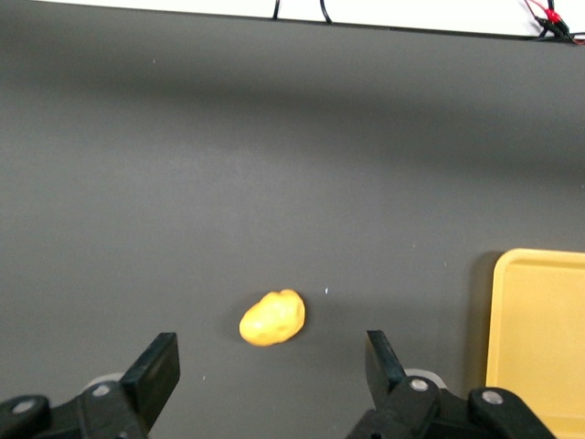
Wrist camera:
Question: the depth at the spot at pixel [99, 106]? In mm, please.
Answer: 522 mm

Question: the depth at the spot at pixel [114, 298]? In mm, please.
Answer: 518 mm

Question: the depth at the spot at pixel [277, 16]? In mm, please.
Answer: 527 mm

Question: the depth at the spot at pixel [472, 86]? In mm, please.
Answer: 523 mm

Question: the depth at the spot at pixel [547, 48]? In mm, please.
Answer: 525 mm

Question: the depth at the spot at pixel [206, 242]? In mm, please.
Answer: 521 mm

